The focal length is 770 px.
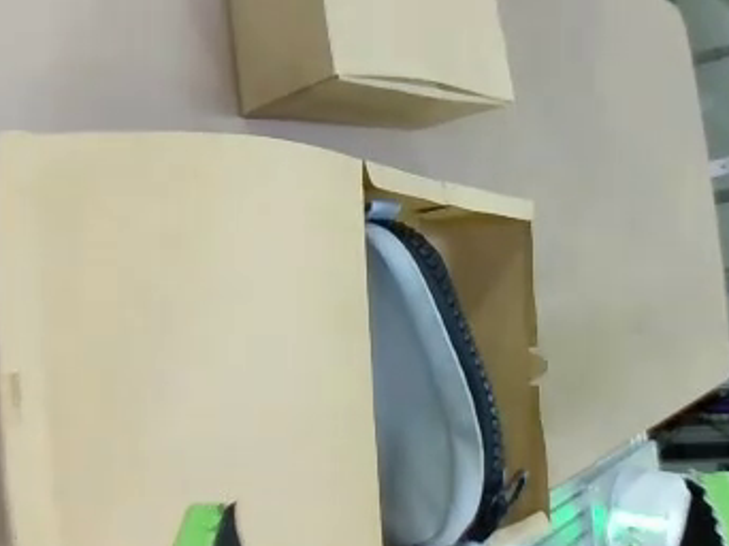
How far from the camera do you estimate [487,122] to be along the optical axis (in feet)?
2.238

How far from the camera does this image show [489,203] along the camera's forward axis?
52.7 cm

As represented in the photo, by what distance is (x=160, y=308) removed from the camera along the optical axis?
13.33 inches

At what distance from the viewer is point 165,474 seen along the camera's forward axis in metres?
0.325

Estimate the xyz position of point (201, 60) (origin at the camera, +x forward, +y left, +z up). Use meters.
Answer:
(0.461, 0.102, 0.131)

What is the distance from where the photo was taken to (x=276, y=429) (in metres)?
0.369

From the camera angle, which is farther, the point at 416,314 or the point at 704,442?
the point at 704,442

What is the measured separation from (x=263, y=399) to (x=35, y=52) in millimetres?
222

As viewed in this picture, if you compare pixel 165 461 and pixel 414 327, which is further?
pixel 414 327

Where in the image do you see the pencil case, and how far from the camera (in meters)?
(418, 410), 0.450 meters

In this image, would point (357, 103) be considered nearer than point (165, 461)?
No

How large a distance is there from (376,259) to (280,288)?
0.093m

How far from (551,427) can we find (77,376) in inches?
19.81

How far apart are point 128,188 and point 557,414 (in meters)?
0.504

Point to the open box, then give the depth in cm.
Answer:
(169, 346), 33.8 cm

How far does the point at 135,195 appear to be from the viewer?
34.0 centimetres

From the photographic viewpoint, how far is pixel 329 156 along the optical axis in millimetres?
412

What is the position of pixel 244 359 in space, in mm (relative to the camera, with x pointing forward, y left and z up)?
(363, 57, -41)

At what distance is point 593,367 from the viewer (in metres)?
0.774
